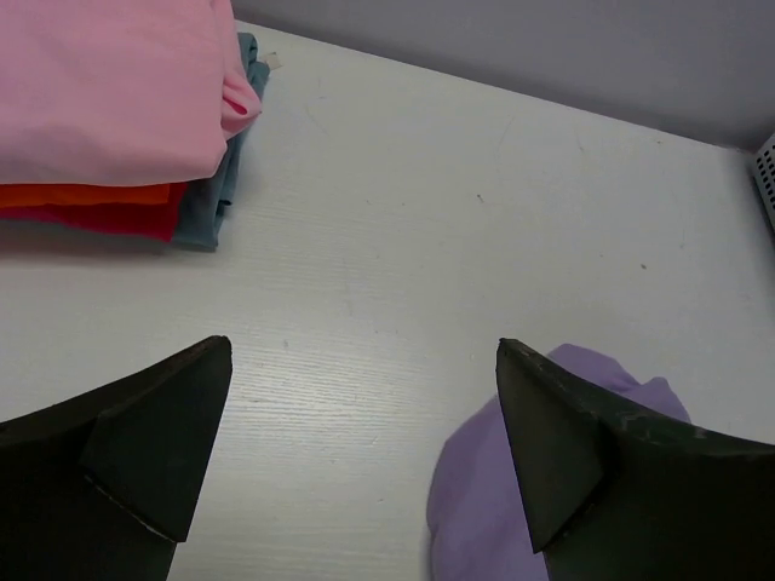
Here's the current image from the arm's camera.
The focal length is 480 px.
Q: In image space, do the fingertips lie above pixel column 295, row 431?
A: Yes.
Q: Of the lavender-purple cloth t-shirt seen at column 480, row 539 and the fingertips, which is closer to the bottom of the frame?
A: The lavender-purple cloth t-shirt seen at column 480, row 539.
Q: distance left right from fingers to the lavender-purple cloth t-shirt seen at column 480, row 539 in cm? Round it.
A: Right: 9 cm.
